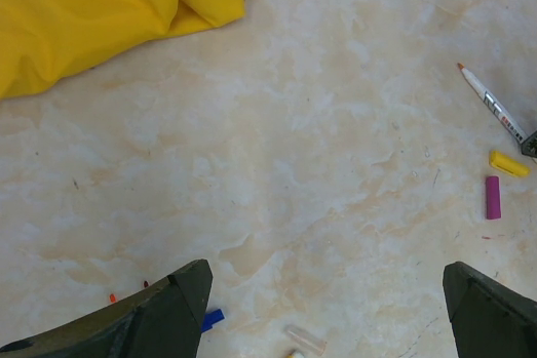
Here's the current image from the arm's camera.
**Which horizontal direction in the frame leads the blue cap @ (214, 317) to the white pen @ (497, 108)?**
right

**The blue cap @ (214, 317) stays where it is. Does the white pen @ (497, 108) need to move up or down in the image to get there?**
down

